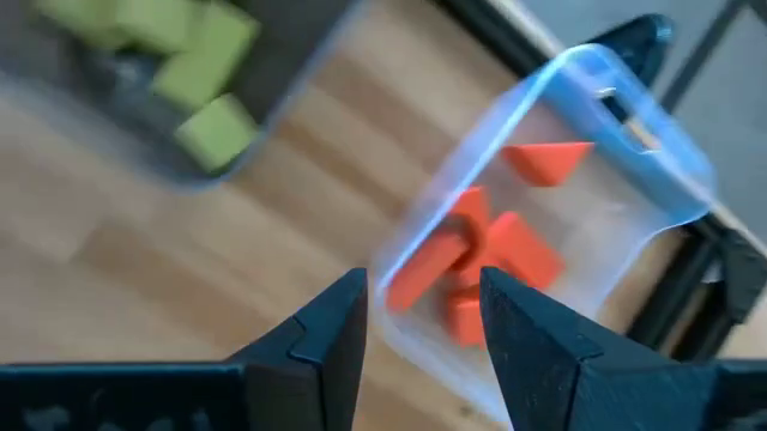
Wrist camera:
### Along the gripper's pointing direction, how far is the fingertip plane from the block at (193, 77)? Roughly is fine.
It's 14 centimetres.

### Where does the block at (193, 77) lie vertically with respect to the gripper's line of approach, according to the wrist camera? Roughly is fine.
Target offset 5 centimetres up.

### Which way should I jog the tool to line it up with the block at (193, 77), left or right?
I'm going with left.

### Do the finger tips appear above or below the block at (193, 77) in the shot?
In the shot, the finger tips are below the block at (193, 77).

